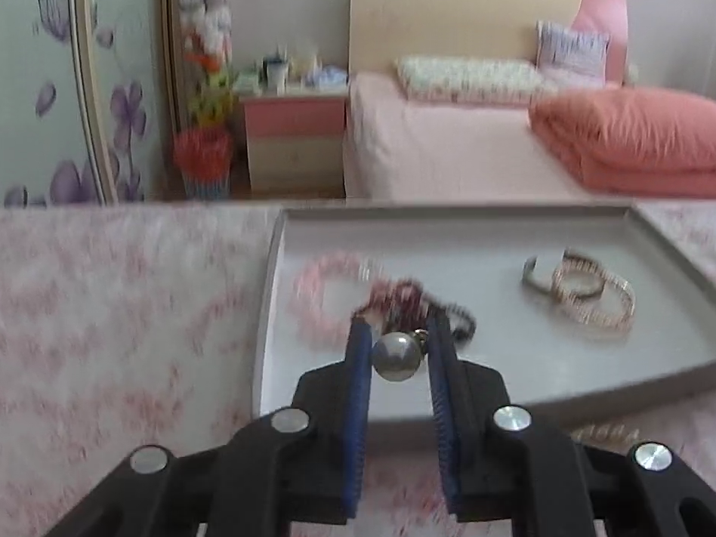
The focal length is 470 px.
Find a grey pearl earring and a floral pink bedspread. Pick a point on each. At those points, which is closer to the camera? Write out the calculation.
Grey pearl earring: at (394, 359), depth ≈ 11.9 cm
Floral pink bedspread: at (62, 351), depth ≈ 24.5 cm
Depths: 11.9 < 24.5
Closer to the camera: grey pearl earring
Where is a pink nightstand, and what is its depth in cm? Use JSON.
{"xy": [292, 133], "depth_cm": 194.0}
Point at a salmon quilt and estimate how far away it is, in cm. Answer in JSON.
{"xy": [644, 138], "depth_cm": 115.2}
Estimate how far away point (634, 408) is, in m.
0.233
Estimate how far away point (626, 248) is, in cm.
40.0
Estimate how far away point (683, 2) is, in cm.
221.8
